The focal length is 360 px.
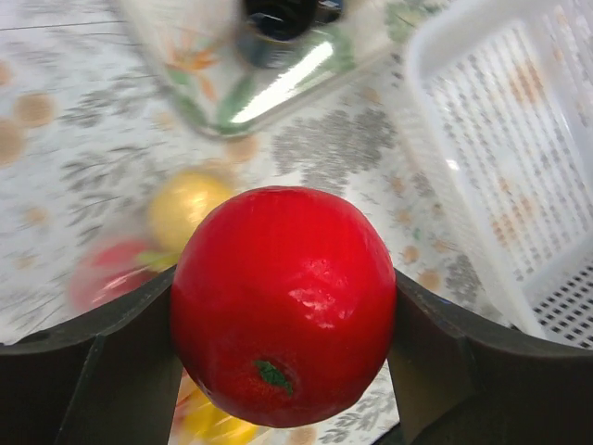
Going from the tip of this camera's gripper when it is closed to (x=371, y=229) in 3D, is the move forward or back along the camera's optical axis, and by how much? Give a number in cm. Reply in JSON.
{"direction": "back", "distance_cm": 2.8}

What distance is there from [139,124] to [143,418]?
0.287 meters

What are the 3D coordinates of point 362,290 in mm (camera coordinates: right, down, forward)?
(21, 18, 102)

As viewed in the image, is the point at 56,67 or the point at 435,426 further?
the point at 56,67

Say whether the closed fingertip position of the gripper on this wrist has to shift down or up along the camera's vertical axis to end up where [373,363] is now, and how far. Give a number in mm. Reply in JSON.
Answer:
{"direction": "down", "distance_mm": 23}

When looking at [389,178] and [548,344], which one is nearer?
[548,344]

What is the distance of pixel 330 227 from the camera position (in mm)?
109

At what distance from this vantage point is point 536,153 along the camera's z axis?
42.0cm

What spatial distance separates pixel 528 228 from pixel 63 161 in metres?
0.494

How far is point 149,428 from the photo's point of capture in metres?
0.098

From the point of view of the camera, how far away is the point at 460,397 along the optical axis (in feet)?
0.243

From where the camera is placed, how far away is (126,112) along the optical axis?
0.321 metres

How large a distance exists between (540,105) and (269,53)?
0.331 m

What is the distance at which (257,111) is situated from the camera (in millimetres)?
343

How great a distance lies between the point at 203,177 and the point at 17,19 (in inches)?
8.09

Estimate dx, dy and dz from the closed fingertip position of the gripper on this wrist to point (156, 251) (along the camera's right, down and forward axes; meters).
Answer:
(-0.101, 0.002, 0.128)

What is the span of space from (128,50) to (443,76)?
315 mm

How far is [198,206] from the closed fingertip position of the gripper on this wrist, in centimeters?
14.3

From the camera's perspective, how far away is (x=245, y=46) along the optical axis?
1.001 ft

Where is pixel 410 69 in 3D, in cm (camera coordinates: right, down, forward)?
(9.0, -11.6, 26.6)

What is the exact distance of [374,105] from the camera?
374mm

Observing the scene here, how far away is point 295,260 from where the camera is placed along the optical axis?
0.099m

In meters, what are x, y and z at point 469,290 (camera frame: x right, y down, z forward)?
(0.208, 0.075, 0.418)

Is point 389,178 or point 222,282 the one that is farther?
point 389,178

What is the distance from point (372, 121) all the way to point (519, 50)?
19.8 centimetres

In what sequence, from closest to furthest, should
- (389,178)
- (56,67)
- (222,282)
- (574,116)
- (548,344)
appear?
(548,344) → (222,282) → (56,67) → (389,178) → (574,116)

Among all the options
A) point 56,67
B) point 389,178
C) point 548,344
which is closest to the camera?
point 548,344
